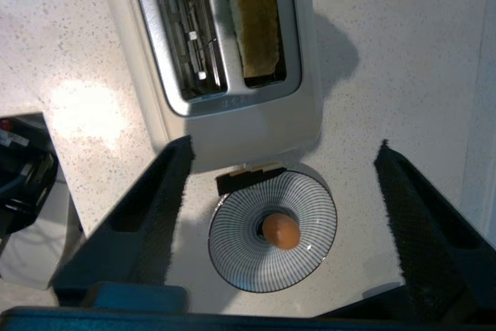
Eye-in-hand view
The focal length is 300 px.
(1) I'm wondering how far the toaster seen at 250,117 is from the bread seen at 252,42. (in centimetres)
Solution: 4.6 centimetres
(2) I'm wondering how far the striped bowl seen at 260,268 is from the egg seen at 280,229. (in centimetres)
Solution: 8.3 centimetres
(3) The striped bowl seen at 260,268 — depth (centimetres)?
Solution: 42.0 centimetres
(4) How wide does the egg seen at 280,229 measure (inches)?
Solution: 2.0 inches
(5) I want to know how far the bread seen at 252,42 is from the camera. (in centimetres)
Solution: 17.9 centimetres
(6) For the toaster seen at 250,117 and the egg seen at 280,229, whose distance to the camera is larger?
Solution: the egg
